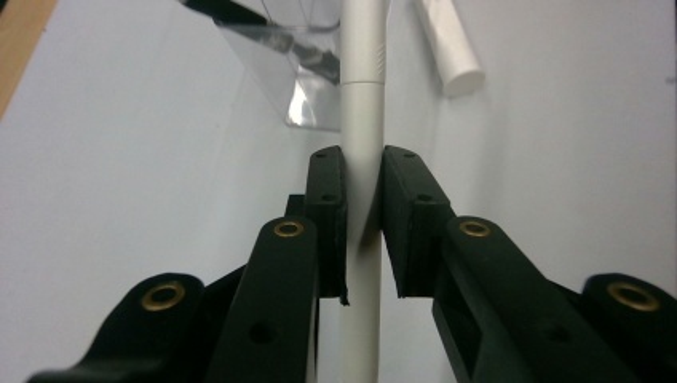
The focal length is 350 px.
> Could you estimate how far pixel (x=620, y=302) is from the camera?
Looks like 55 mm.
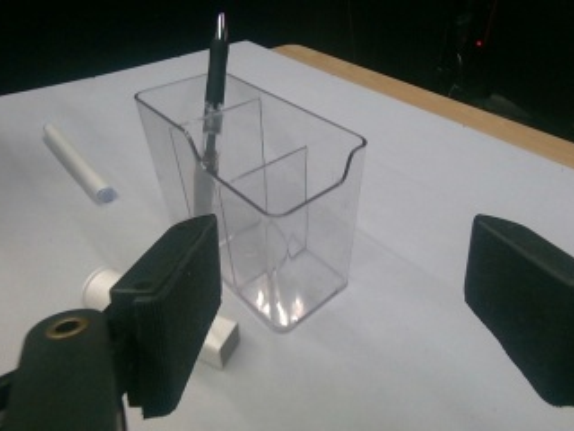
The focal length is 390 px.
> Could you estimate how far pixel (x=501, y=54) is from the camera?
Looks like 1725 mm.
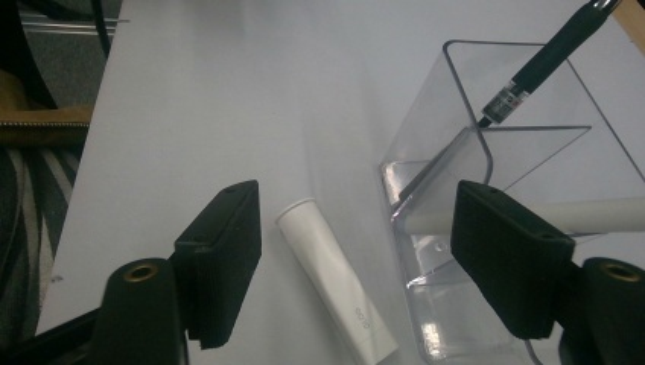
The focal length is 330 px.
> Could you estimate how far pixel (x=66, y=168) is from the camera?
Looks like 266 mm.
